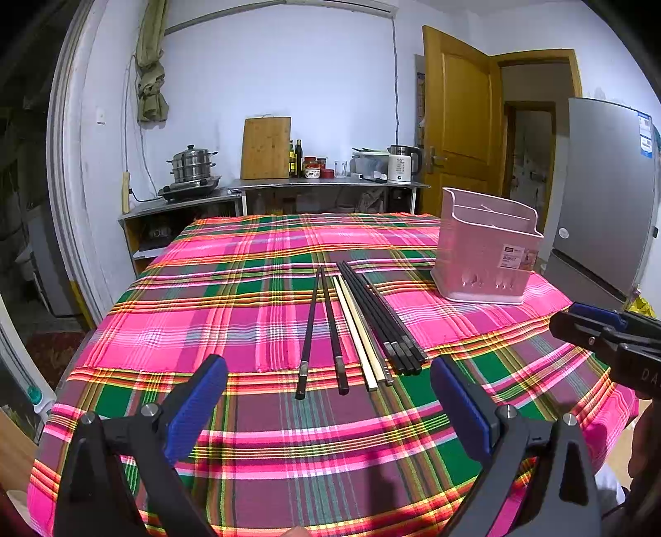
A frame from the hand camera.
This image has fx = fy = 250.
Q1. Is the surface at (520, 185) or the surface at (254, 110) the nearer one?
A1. surface at (254, 110)

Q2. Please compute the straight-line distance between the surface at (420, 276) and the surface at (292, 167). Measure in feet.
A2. 4.8

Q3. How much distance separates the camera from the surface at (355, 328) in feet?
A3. 0.9

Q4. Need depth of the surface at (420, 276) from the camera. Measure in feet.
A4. 1.2

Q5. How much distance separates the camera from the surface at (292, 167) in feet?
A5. 5.1

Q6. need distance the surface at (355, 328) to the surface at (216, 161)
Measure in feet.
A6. 5.5

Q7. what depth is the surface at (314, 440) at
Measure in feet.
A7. 0.5

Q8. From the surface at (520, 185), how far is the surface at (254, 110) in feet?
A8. 11.8

